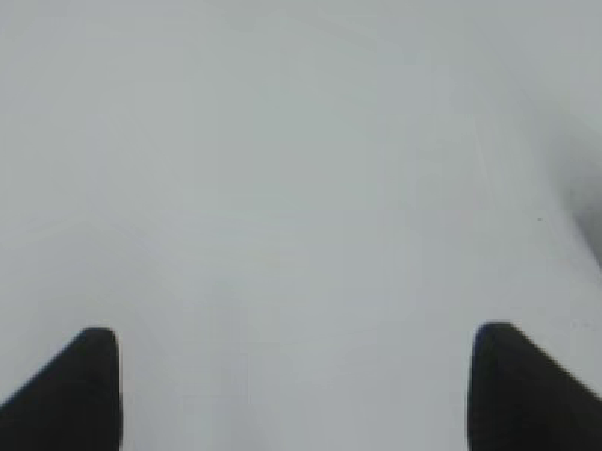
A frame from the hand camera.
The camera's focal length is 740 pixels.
Between the spot at [168, 185] and the spot at [574, 407], which is at greater depth?
The spot at [168, 185], I'd say.
Range to the spot at [162, 174]?
Looks like 0.445 m.
I'm trying to figure out if the spot at [551, 327] or the spot at [266, 93] is closer to the camera. Which?
Pretty sure it's the spot at [551, 327].
How far does the spot at [155, 76] sit from the spot at [168, 185]?
My estimate is 0.106 m.
what depth is the spot at [481, 164] at
Estimated at 0.458 m.
How far does the camera sit from the spot at [155, 76]?
It's about 0.506 m away.
